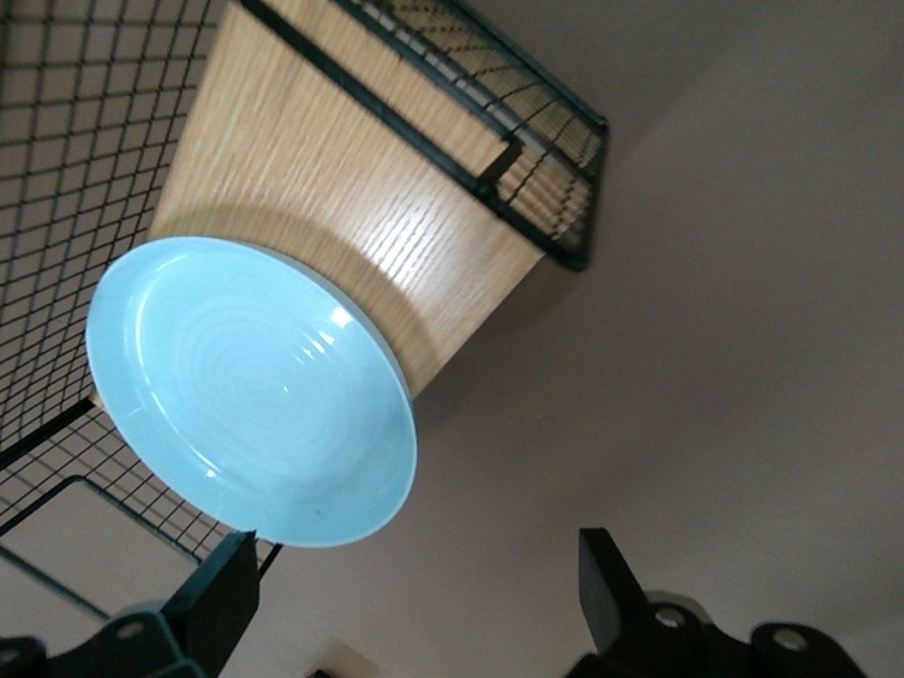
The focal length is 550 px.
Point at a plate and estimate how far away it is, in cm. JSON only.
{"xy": [243, 375], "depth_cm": 29.1}
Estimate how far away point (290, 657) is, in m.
0.785
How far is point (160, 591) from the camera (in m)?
0.789
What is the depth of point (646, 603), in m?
0.112
